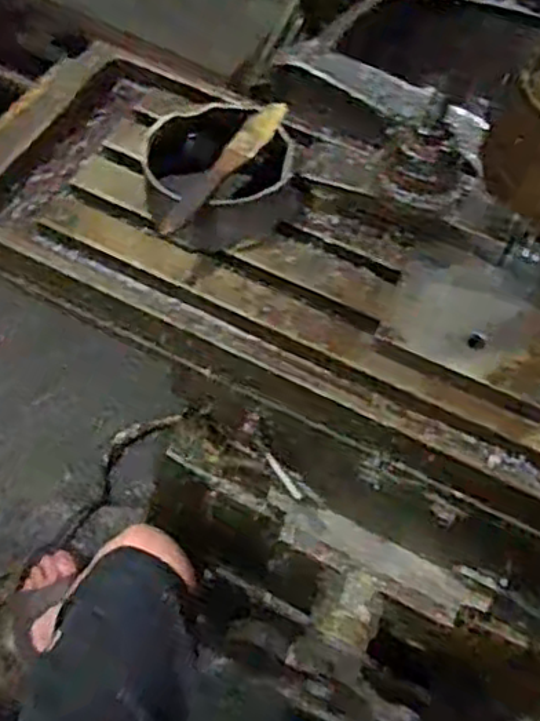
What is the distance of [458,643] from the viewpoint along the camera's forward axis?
71.3cm

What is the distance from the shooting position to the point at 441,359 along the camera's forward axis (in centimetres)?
56.5

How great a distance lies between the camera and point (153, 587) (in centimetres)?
69.6

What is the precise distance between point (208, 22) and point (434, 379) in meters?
1.256

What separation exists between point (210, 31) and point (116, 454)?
34.24 inches

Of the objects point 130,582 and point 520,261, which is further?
point 130,582

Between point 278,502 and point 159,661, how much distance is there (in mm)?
157

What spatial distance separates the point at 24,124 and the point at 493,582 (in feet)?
1.749

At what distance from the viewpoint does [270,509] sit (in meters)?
0.705

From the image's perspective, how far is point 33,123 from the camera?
656 mm

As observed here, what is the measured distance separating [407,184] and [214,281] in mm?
157

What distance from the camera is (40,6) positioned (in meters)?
1.561

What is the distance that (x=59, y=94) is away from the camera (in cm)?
66.8

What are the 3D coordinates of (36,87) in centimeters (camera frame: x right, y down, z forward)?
(-20.3, -23.7, 66.9)

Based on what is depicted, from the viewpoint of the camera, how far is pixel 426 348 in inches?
22.14

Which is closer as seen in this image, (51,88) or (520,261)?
(520,261)

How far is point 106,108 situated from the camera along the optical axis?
69.2 cm

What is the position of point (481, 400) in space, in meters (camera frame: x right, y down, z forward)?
(0.143, 0.025, 0.567)

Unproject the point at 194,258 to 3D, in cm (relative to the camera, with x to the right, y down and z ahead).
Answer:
(-5.7, -7.7, 59.8)

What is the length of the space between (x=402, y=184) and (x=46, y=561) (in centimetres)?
76.4
